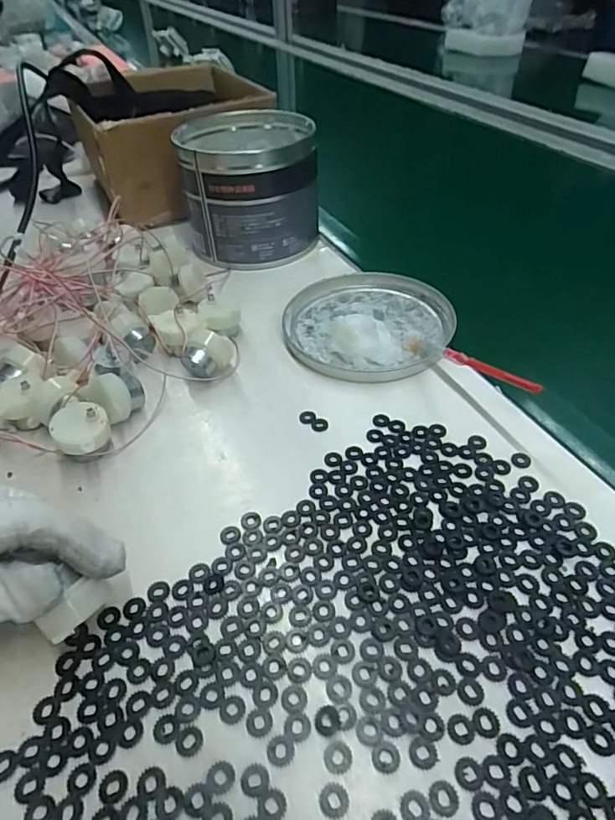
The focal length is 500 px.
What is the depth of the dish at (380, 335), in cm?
39.0
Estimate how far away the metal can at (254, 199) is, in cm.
48.3
